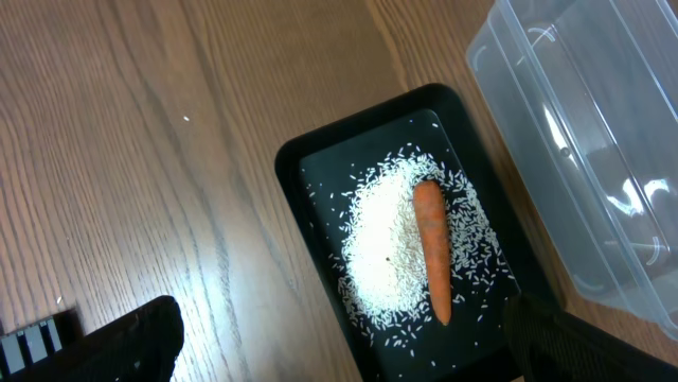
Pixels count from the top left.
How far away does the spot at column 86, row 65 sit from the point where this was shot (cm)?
35.7 centimetres
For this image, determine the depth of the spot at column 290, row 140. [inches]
13.5 inches
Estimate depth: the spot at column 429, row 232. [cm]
32.6 centimetres
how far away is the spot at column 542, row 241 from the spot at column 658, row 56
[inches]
9.2 inches
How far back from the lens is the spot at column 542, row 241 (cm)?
35.2 centimetres
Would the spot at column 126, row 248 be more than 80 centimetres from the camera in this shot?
no
